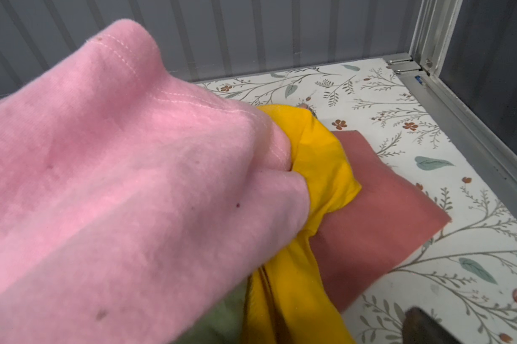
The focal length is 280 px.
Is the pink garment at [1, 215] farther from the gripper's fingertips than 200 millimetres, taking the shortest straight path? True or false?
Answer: false
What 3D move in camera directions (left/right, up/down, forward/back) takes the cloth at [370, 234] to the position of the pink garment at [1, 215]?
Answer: left by 177 millimetres, then up by 32 millimetres, then back by 104 millimetres
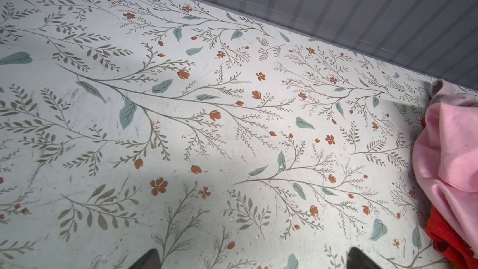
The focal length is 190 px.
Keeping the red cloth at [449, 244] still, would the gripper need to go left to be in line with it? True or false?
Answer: false
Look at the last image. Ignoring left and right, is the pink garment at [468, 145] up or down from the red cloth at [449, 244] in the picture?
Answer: up
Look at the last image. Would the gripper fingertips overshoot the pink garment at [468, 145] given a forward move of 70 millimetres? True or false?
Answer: false
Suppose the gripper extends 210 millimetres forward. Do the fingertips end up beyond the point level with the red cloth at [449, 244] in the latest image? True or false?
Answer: true
